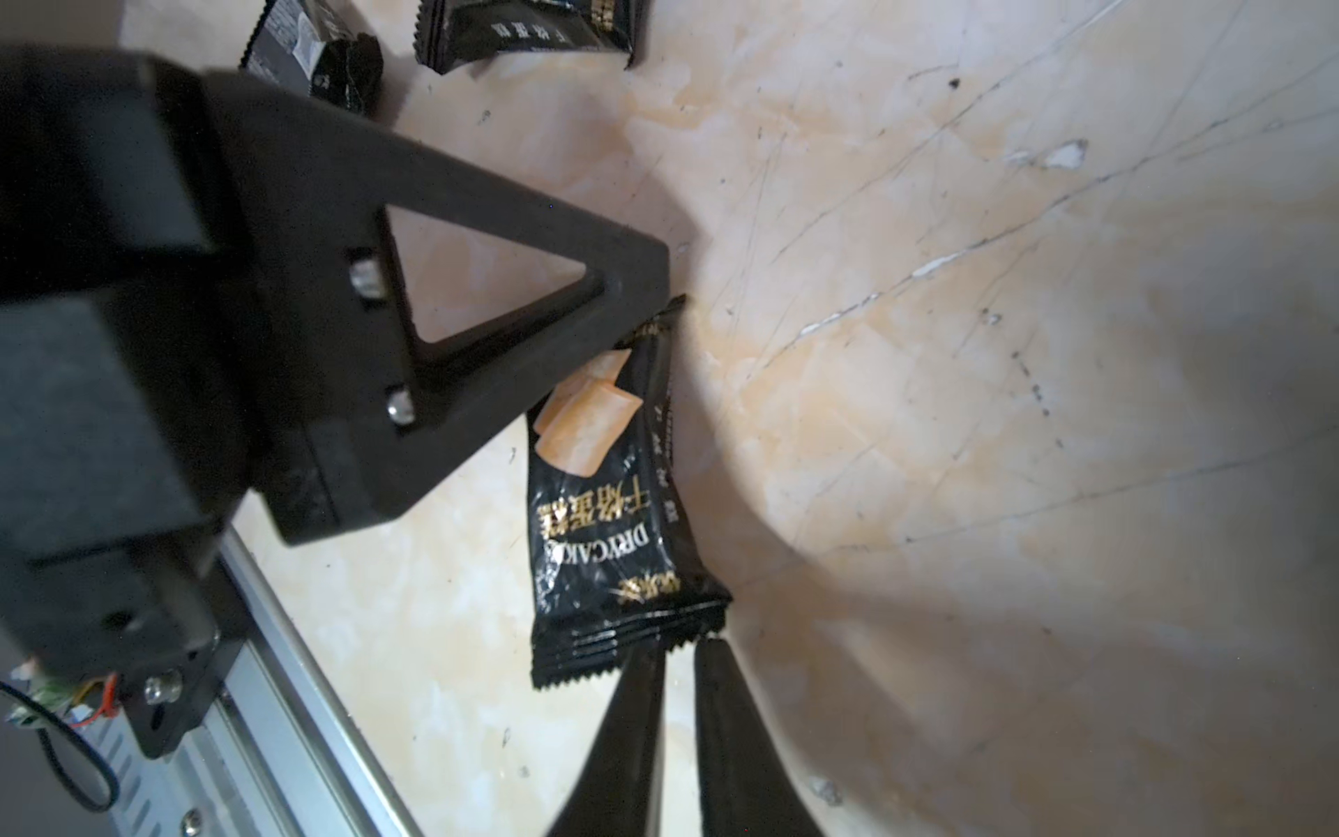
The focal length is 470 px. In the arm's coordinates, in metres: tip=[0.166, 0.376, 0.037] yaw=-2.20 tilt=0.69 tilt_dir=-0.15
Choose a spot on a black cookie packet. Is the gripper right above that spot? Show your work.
Black cookie packet: at (609, 522)
Spot straight below the gripper: (713, 638)
Error right in the image ≈ -0.018 m
Error up in the image ≈ 0.028 m
Image right, in the arm's axes = (cos(yaw), sin(yaw)) = (cos(-2.20), sin(-2.20)) = (-0.589, -0.808)
Image up, in the arm's axes = (-sin(yaw), cos(yaw)) = (0.808, -0.589)
Move = error right × image right + error up × image up = -0.018 × (-0.589, -0.808) + 0.028 × (0.808, -0.589) = (0.033, -0.002) m
Target = tip + move = (0.166, 0.376) + (0.033, -0.002) = (0.199, 0.374) m
Distance to move = √(0.033² + (-0.002)²) = 0.033 m
Lined up (within 0.02 m)? 0.033 ≥ 0.02, so no
